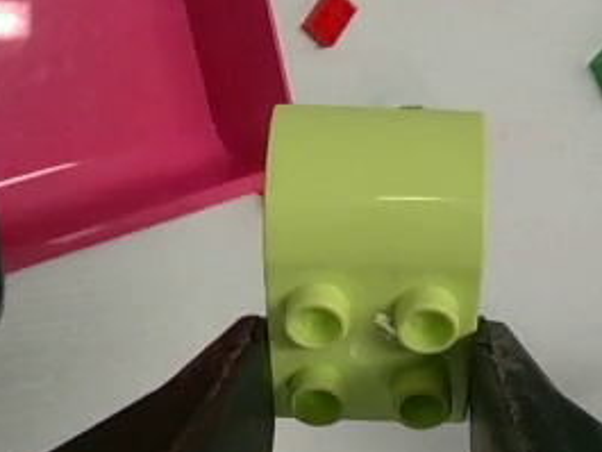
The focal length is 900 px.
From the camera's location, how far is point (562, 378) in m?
0.542

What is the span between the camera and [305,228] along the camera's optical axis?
0.129 meters

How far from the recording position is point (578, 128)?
528mm

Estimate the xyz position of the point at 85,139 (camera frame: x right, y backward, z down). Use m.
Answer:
(-0.056, -0.242, -0.023)

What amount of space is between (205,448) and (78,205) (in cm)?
15.2

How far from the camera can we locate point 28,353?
379mm

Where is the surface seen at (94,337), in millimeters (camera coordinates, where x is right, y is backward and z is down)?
(-87, -392, 48)

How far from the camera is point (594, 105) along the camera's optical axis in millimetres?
533

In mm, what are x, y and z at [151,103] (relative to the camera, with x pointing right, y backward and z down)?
(-40, -250, -33)

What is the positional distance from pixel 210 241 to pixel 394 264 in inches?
11.46

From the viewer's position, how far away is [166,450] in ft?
0.300

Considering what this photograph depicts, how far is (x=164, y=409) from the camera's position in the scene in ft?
0.339

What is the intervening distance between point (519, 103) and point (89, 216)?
33.1 centimetres

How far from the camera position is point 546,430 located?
92mm

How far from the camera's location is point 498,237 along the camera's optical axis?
503mm

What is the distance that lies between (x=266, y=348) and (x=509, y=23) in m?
0.399

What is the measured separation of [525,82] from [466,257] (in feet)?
1.310

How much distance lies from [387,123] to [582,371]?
1.517ft
